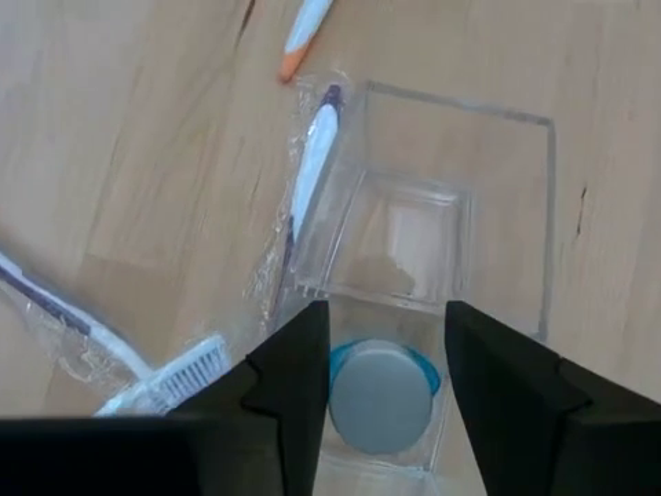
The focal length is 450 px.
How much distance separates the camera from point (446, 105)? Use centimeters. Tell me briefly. Point (446, 105) is at a depth of 19.1 cm.
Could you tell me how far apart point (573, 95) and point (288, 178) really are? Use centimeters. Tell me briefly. Point (573, 95) and point (288, 178) are 12.8 cm apart.
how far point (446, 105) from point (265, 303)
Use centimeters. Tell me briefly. A string stretched from point (446, 105) to point (265, 303) would measure 11.5 cm.
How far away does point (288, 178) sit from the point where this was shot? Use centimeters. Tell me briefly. Point (288, 178) lies at roughly 19.2 cm from the camera.
